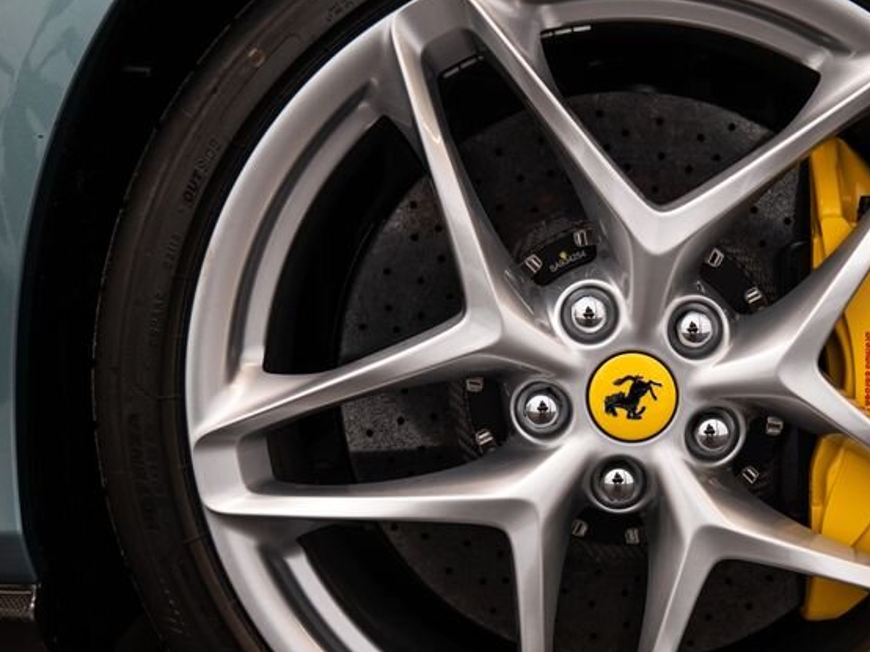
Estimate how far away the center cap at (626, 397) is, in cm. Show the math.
Endpoints: (586, 397), (678, 397)
Real span ≈ 5.8 cm
Apparent span = 678 - 586 = 92 px
Focal length ≈ 1380 px
Distance = focal length * real span / apparent span = 1380 * 5.8 / 92 = 87.0 cm
